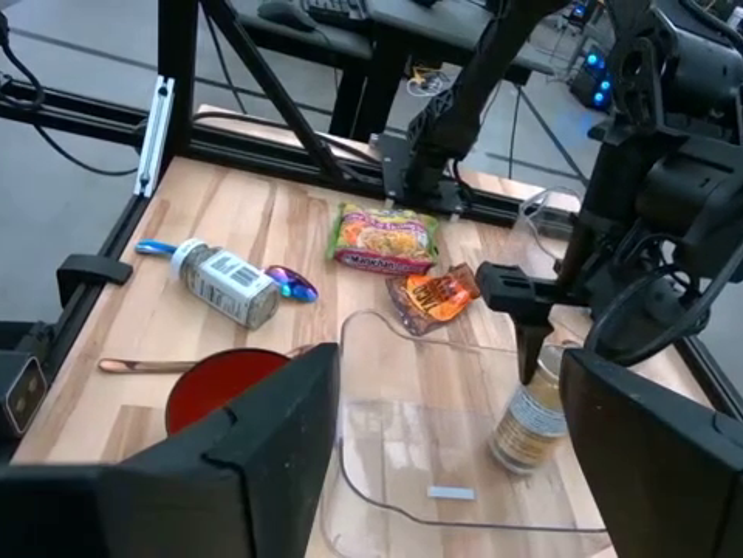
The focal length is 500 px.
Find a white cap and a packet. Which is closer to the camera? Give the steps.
White cap: at (191, 242), depth ≈ 50.8 cm
Packet: at (431, 299), depth ≈ 61.0 cm
Comparison: 50.8 < 61.0
Answer: white cap
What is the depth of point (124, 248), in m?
0.535
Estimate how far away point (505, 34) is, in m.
0.572
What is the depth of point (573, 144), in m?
4.033
